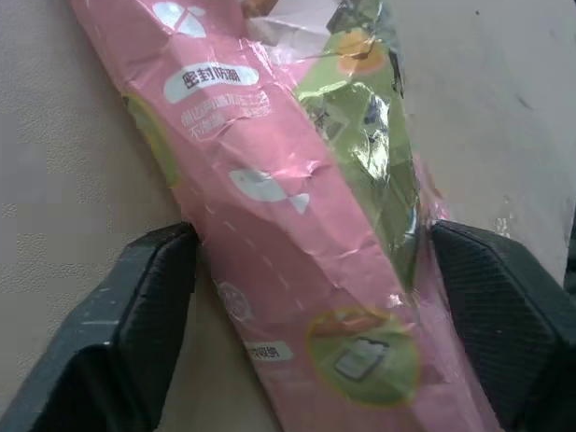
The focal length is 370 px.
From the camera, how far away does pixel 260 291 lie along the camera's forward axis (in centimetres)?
8.3

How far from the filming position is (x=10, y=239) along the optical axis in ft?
0.249

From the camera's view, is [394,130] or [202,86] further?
[394,130]

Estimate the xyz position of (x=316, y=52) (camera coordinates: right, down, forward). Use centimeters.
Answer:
(0.8, -4.5, 10.0)

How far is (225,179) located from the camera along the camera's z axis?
78 millimetres

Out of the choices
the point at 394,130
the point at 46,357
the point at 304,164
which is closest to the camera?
the point at 46,357

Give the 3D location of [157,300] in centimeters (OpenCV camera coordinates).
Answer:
(-2.5, 1.7, 7.1)

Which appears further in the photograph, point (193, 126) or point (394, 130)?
point (394, 130)

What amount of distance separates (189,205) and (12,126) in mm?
43

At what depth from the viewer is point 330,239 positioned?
7.5 cm

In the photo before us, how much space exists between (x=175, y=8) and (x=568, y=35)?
15.54 inches

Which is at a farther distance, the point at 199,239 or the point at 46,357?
the point at 199,239

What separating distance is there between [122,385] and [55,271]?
32 mm

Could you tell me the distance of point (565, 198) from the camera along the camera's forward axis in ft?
0.822

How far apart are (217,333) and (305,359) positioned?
27 mm

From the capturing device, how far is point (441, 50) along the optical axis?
201 mm

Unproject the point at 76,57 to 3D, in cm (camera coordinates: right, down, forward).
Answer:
(-5.4, -4.1, 9.3)

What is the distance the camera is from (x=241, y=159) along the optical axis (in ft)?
0.252

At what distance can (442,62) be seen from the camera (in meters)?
0.199

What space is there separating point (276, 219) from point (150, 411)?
0.140ft

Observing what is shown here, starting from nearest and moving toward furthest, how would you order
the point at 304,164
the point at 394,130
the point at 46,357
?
the point at 46,357, the point at 304,164, the point at 394,130

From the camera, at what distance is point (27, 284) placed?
75 millimetres

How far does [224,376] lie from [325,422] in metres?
0.028
